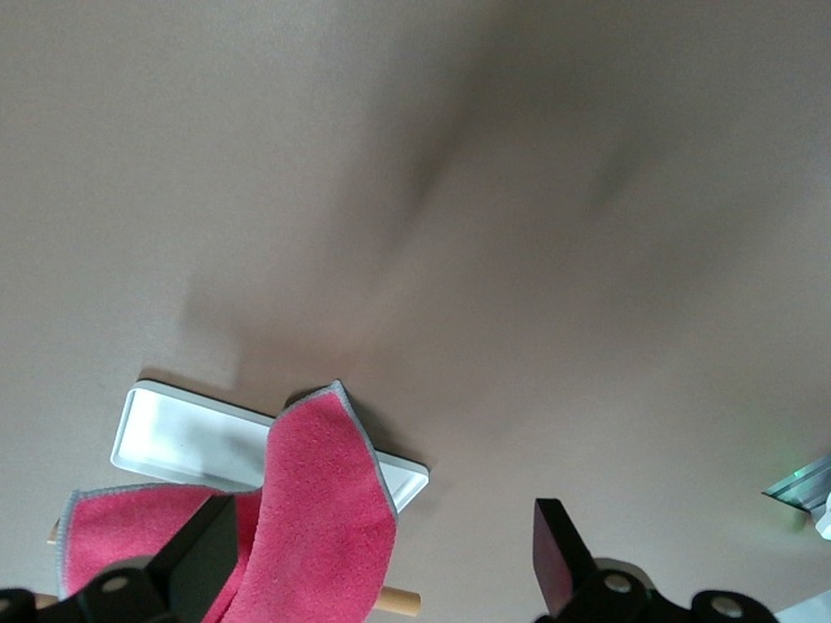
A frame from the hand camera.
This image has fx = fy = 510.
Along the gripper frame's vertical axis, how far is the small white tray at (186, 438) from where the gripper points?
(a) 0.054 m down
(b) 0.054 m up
a
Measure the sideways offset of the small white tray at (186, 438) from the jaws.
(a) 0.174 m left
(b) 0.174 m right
a
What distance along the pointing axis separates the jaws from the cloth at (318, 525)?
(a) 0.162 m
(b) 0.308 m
a
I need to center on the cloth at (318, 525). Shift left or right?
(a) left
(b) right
a
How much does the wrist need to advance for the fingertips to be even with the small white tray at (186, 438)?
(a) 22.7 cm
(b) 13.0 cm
a
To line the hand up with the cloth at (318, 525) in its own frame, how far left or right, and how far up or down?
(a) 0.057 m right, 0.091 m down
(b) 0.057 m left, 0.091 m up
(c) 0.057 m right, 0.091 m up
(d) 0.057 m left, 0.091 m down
d
